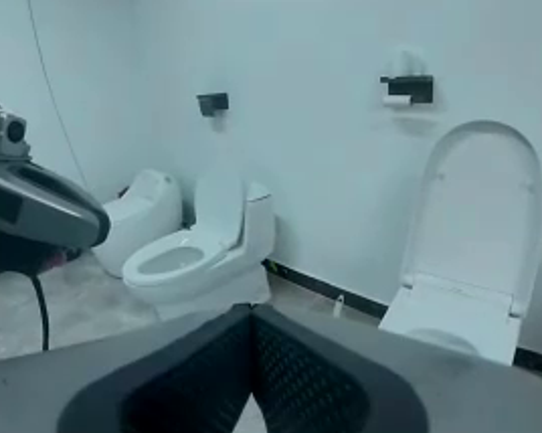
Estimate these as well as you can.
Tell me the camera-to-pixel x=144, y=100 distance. roughly 2.46 metres
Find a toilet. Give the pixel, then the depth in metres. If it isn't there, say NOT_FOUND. x=478, y=262, 0.87 metres
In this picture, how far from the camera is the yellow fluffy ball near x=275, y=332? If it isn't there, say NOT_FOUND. NOT_FOUND
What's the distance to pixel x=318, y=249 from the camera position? roughly 1.67 metres
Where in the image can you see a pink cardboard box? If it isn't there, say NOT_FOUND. NOT_FOUND
